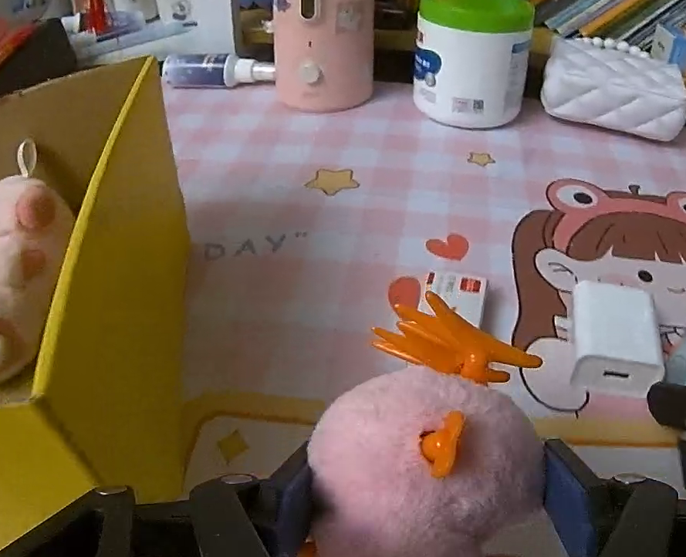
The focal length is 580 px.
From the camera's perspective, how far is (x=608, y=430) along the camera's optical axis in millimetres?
227

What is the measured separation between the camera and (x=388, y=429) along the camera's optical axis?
0.117 m

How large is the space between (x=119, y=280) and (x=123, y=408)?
42 mm

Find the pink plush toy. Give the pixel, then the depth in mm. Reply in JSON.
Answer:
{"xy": [417, 468], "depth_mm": 111}

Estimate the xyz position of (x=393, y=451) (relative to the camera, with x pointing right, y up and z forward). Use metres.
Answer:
(0.010, -0.035, 0.114)

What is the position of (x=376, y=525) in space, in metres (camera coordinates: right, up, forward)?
(0.006, -0.049, 0.108)

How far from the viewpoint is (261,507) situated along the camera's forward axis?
10.0 cm

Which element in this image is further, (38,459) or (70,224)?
(70,224)

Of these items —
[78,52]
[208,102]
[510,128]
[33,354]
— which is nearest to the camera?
[33,354]

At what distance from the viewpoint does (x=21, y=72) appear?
529mm

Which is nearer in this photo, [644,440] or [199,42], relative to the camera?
[644,440]

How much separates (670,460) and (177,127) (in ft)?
1.403

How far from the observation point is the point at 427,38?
0.407 metres

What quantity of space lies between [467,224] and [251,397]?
6.68 inches

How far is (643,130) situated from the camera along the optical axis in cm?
41.4

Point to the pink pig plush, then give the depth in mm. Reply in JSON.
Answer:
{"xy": [1, 275], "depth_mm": 236}

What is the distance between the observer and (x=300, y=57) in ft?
1.435

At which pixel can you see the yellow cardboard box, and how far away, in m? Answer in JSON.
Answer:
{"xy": [120, 322], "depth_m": 0.175}

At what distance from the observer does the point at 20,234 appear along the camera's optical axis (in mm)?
242

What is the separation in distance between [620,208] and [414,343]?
26.9 centimetres
